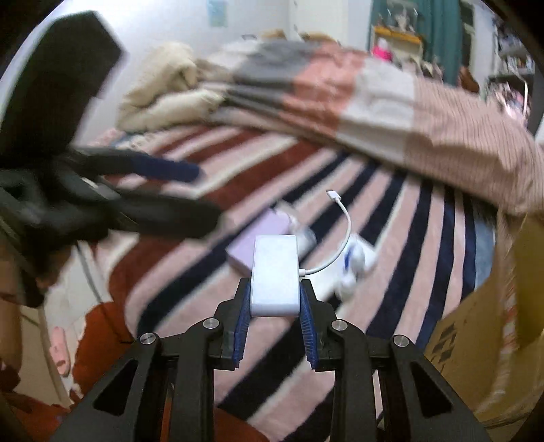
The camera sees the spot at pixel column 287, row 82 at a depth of 44 cm.
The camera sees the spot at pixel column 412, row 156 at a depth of 35 cm.
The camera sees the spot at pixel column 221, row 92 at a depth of 52 cm.
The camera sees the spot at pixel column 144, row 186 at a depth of 36 cm.
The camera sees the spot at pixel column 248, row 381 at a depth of 16 cm.
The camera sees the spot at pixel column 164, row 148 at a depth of 46 cm.
